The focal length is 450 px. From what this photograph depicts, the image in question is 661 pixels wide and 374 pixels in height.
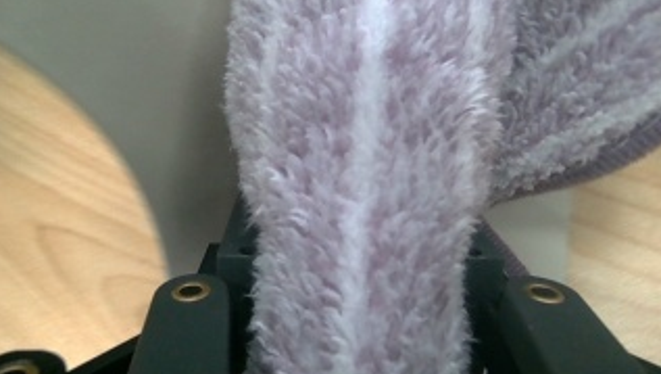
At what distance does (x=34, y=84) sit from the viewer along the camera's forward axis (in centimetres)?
16.8

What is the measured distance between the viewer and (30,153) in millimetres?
150

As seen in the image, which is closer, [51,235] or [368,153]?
[368,153]

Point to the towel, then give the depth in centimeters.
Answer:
(361, 164), 6.8 centimeters

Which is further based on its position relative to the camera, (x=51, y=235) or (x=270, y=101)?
(x=51, y=235)

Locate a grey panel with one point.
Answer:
(176,111)

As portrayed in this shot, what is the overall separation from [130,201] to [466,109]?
0.355 feet

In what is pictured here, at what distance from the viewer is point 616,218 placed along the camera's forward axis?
0.126 m

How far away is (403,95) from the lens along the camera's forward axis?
6.8 centimetres

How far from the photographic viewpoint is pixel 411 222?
6.7 centimetres

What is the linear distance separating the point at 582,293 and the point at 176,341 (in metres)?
0.101

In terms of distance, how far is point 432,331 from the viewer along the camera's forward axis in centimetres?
6.6

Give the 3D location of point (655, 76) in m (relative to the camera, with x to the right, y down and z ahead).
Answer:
(0.051, -0.017, 0.076)

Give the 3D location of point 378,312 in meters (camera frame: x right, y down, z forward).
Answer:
(0.007, 0.018, 0.064)

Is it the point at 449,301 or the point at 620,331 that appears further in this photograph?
the point at 620,331

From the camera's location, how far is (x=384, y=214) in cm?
6.6

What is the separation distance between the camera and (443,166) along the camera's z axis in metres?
0.068

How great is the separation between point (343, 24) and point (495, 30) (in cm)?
2.3

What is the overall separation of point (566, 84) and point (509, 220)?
39 millimetres
